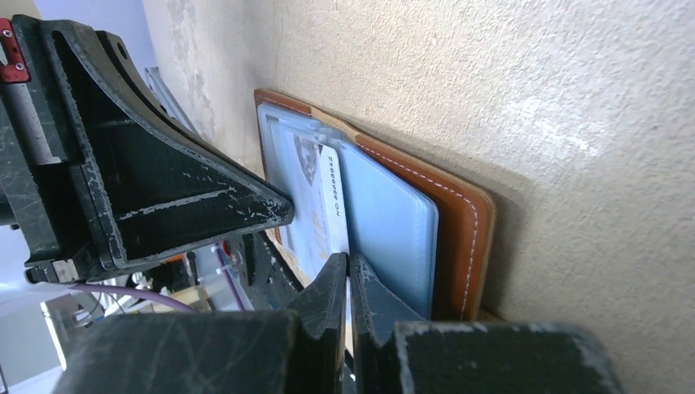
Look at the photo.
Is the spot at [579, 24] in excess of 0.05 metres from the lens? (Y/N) Y
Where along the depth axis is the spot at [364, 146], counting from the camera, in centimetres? 13.0 centimetres
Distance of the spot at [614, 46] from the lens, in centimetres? 6.3 centimetres
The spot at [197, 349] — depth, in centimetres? 3.1 centimetres
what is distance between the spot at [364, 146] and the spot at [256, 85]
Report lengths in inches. 4.3 inches
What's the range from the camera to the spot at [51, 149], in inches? 5.1 inches
